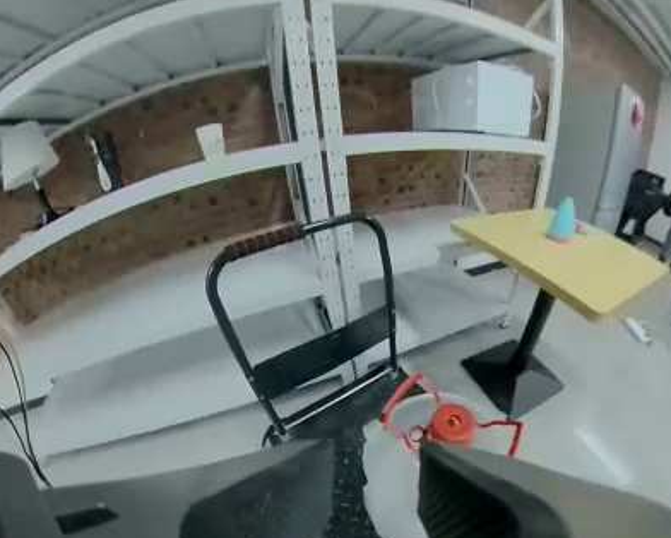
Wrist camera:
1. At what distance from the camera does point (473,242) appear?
about 0.812 metres
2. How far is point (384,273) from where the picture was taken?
about 0.804 metres
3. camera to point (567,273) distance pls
about 0.536 metres
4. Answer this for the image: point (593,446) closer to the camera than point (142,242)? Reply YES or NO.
YES
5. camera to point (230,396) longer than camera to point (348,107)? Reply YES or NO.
NO
